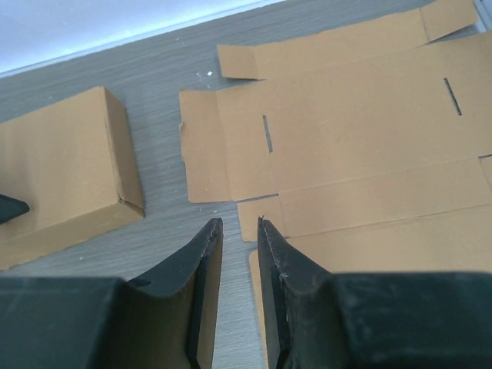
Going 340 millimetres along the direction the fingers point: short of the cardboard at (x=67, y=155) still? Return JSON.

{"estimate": false}

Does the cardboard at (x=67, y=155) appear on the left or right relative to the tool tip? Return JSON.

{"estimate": "left"}

